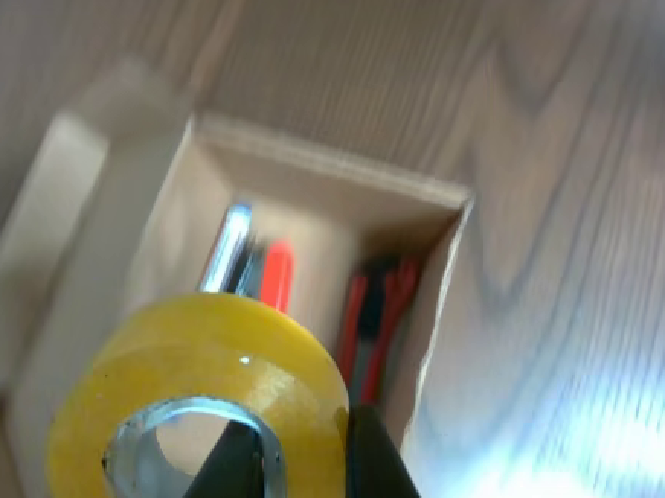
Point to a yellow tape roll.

(212, 364)

